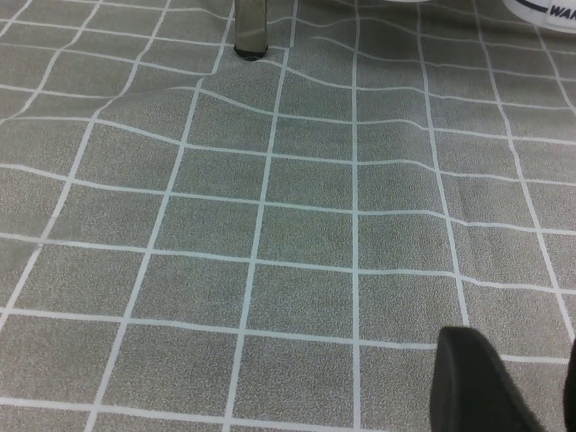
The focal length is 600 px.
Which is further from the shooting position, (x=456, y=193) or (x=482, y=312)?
(x=456, y=193)

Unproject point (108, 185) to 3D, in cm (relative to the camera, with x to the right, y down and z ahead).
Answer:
(-9.1, -1.5, 30.7)

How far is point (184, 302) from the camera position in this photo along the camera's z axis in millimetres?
258

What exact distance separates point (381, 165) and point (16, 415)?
0.701ft

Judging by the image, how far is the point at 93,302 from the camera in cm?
25.5

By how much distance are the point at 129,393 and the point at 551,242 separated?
212 millimetres

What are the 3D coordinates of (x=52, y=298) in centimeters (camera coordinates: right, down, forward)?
(-9.9, 3.5, 25.5)

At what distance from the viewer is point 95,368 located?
0.233 meters

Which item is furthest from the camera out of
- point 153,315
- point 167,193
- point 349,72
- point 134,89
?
point 349,72

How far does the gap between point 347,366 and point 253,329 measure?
0.041m

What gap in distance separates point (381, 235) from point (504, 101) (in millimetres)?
158

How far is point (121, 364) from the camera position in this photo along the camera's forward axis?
0.769 feet

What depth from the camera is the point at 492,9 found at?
0.485 m

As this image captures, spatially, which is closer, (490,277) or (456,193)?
(490,277)

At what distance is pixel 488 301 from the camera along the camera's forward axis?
26.9 cm

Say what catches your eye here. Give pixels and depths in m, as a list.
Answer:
- shelf leg (251, 17): 0.385 m

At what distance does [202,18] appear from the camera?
44.3 cm

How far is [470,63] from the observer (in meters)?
0.423
